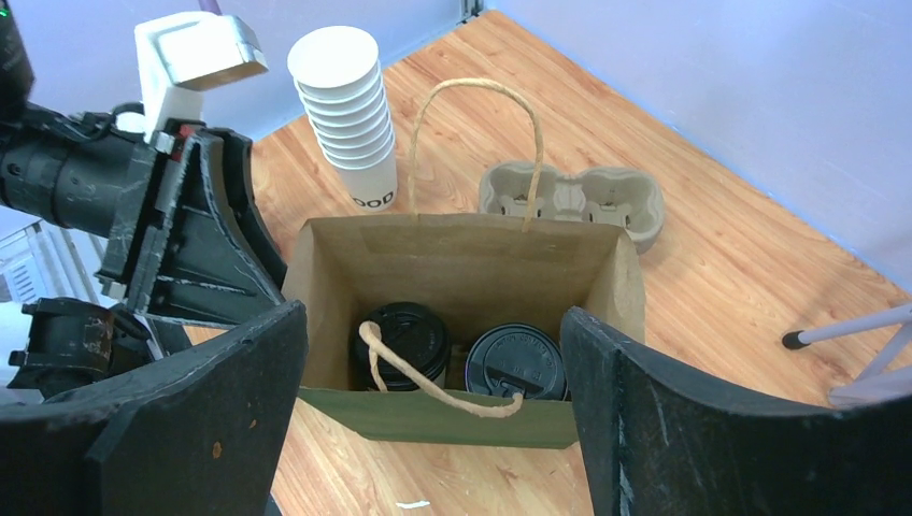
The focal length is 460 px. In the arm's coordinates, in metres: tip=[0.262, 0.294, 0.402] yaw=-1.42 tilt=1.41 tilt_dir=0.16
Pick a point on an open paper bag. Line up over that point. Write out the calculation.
Open paper bag: at (473, 269)
Where the gripper would land: (451, 400)
Offset right in the image ≈ 0.014 m
Offset up in the image ≈ 0.114 m
Image right, in the arm's axes = (cos(yaw), sin(yaw)) = (cos(-1.42), sin(-1.42)) = (0.150, -0.989)
Image up, in the arm's axes = (-sin(yaw), cos(yaw)) = (0.989, 0.150)
Move = offset right · image right + offset up · image up = 0.014 · (0.150, -0.989) + 0.114 · (0.989, 0.150) = (0.115, 0.003) m
Target = tip + move = (0.262, 0.294) + (0.115, 0.003) = (0.377, 0.297) m
Distance to move = √(0.115² + 0.003²) = 0.115 m
Already lined up (within 0.02 m)? 0.115 ≥ 0.02, so no
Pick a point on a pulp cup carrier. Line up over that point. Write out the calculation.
Pulp cup carrier: at (569, 199)
Where the gripper would land: (451, 400)
Offset right in the image ≈ 0.131 m
Offset up in the image ≈ 0.273 m
Image right, in the arm's axes = (cos(yaw), sin(yaw)) = (cos(-1.42), sin(-1.42)) = (0.150, -0.989)
Image up, in the arm's axes = (-sin(yaw), cos(yaw)) = (0.989, 0.150)
Move = offset right · image right + offset up · image up = 0.131 · (0.150, -0.989) + 0.273 · (0.989, 0.150) = (0.290, -0.089) m
Target = tip + move = (0.262, 0.294) + (0.290, -0.089) = (0.552, 0.205) m
Distance to move = √(0.290² + (-0.089)²) = 0.303 m
Already lined up (within 0.02 m)? 0.303 ≥ 0.02, so no
